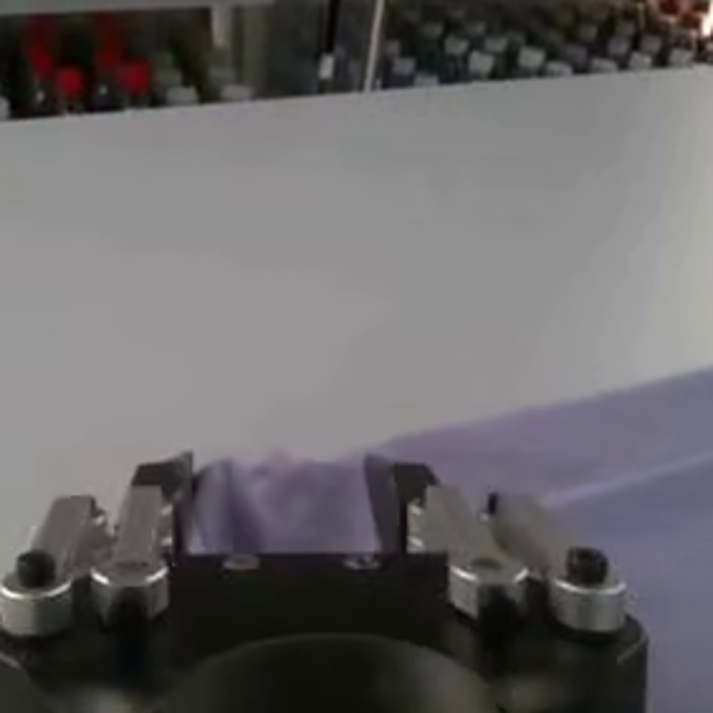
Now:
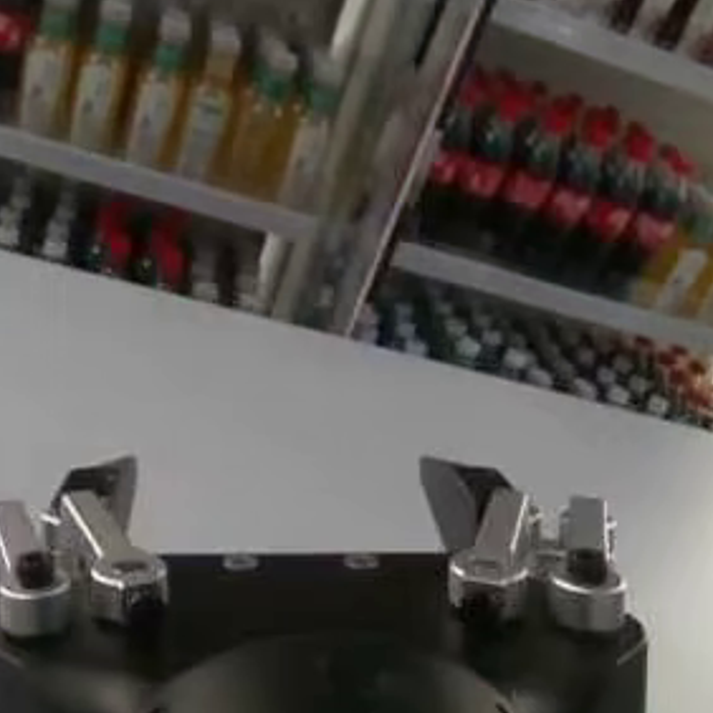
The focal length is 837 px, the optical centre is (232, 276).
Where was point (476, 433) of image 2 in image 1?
[692, 150]
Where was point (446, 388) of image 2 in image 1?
[616, 107]
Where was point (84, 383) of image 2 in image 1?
[239, 272]
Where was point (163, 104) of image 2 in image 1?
out of view
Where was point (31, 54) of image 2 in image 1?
out of view
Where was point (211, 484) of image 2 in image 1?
[498, 351]
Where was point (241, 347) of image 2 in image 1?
[376, 144]
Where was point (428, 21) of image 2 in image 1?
out of view
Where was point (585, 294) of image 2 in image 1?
out of view
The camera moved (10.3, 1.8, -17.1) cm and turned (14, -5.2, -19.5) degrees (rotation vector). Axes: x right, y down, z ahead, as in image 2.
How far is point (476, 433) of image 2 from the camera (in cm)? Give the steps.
Same point in image 1: (692, 150)
Lens distortion: small
Without the rotation = (692, 150) rotated by (-14, 5.2, 19.5) degrees = (786, 537)
Shift in x = 786 - 476 = 310 px
Pixels from centre = 786 - 232 = 554 px
Depth = (focal length * move right - pixels from centre * move ahead) / shift = (837 * 10.3 - 554 * (-17.1)) / 310 = (8621.1 - (-9473.4)) / 310 = 18094.5 / 310 = 58.4 cm
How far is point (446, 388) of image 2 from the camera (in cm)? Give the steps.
Same point in image 1: (616, 107)
Lens distortion: small
Without the rotation = (616, 107) rotated by (-14, 5.2, 19.5) degrees = (713, 464)
Shift in x = 713 - 446 = 267 px
Pixels from centre = 713 - 232 = 481 px
Depth = (focal length * move right - pixels from centre * move ahead) / shift = (837 * 10.3 - 481 * (-17.1)) / 267 = (8621.1 - (-8225.1)) / 267 = 16846.2 / 267 = 63.1 cm
